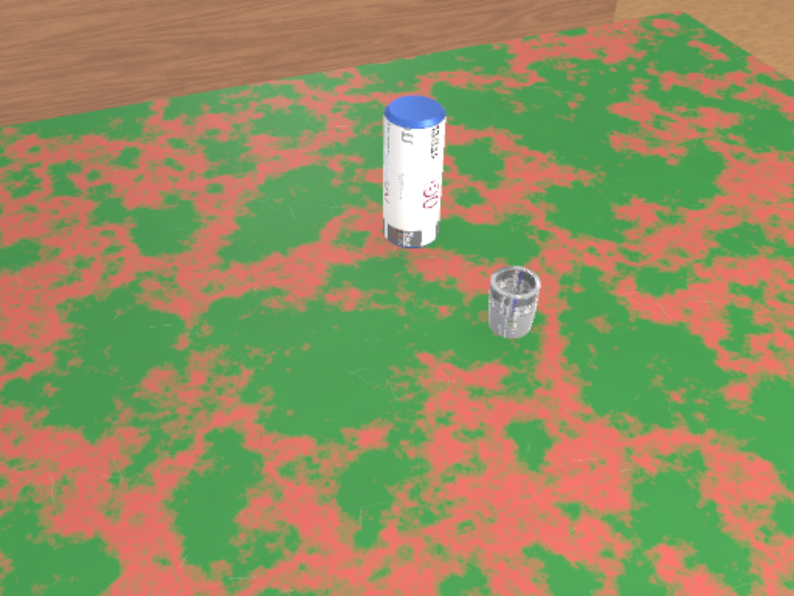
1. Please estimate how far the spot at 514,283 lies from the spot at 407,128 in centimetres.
15.8cm.
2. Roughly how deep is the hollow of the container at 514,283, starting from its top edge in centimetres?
4.5cm.
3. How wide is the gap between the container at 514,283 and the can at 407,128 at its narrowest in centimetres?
10.3cm.
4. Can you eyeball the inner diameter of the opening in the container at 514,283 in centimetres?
3.3cm.
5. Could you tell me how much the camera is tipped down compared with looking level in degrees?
41 deg.
